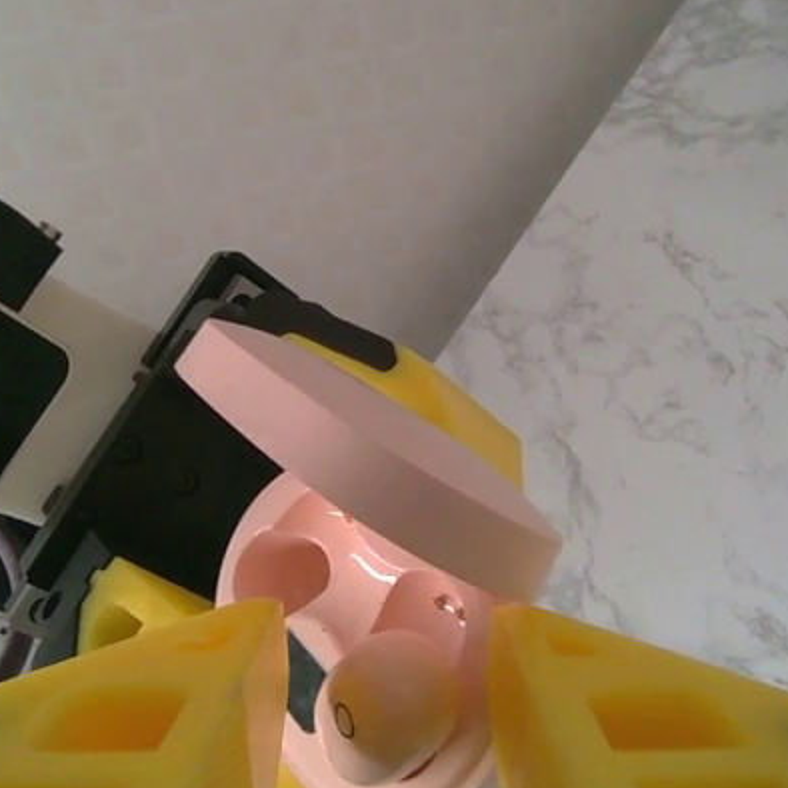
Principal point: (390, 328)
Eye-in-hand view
In the camera's frame, with x right, y down, z forward, what is the (x, y, z) position of the small pinkish earbud in mm?
(0, 43, 90)
Compute the offset of the lid from the fingertips (where they meet when closed) in the camera frame, x right, y down, z forward, in mm.
(2, -18, -4)
